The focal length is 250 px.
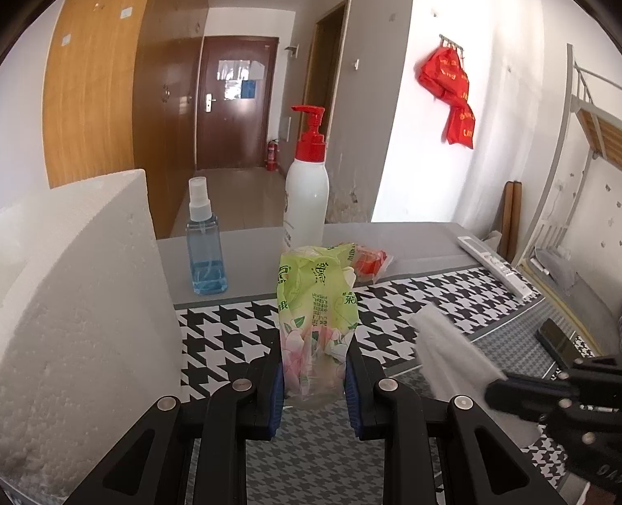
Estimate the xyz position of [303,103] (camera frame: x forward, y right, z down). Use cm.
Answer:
(228.5, -7.7, -155.4)

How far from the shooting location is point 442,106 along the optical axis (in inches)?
43.85

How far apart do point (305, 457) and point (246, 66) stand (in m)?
3.790

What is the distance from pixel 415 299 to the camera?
299 mm

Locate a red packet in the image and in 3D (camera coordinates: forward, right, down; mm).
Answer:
[369, 261], at (317, 75, 12)

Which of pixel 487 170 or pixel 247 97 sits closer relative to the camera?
pixel 487 170

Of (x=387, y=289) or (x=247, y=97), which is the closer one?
(x=387, y=289)

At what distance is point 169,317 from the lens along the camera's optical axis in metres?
0.172

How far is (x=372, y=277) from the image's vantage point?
30.6cm

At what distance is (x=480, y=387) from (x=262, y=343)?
0.185 meters

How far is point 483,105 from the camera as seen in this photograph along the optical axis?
115.9 cm

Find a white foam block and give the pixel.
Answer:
(66, 315)

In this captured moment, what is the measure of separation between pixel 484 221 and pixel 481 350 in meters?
2.064

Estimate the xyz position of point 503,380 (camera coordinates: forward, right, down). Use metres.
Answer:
(0.090, 0.102, 0.065)

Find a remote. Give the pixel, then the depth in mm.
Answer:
(496, 265), 373 mm

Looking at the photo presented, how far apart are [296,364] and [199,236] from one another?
184 millimetres

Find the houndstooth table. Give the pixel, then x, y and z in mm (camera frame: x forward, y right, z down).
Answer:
(230, 335), at (223, -77, 79)

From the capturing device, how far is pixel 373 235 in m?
0.431

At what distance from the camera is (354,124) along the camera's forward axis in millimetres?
1480

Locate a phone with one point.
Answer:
[557, 341]

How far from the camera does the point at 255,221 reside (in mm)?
2061

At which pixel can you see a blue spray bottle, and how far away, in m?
[206, 249], 0.242 m

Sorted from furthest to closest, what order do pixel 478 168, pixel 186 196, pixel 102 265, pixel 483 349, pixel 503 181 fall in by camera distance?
pixel 186 196, pixel 503 181, pixel 478 168, pixel 483 349, pixel 102 265
